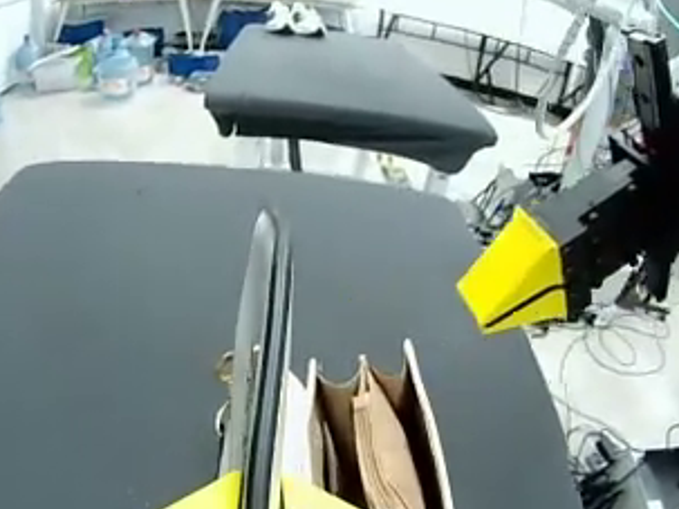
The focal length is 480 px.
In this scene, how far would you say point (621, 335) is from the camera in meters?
1.911

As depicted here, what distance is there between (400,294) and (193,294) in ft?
0.718

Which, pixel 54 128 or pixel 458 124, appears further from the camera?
pixel 54 128

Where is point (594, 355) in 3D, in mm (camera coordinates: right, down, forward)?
(1091, 383, 1761)

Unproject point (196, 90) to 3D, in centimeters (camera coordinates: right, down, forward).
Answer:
(-113.3, -137.8, 363.8)

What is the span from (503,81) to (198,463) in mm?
5253

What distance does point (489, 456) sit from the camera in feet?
1.179

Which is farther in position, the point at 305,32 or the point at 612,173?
the point at 305,32

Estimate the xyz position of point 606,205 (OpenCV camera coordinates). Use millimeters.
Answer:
(99, -20, 155)

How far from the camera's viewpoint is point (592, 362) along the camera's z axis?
172.5 centimetres

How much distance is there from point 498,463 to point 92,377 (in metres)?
0.350

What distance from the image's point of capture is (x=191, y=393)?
35.7 centimetres

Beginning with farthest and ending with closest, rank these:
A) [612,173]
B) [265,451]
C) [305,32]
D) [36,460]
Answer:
[305,32]
[36,460]
[612,173]
[265,451]

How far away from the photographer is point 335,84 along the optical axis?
120.5 cm

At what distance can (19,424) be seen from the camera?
290mm

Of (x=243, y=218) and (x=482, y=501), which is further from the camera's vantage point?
(x=243, y=218)

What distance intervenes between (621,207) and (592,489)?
3.825 ft

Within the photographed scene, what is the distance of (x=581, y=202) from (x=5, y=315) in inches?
18.66

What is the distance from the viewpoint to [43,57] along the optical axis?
11.380 feet

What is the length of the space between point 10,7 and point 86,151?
2.204m

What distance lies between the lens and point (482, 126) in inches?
44.82

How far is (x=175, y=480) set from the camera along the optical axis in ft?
0.954

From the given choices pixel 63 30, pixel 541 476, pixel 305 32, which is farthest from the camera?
pixel 63 30
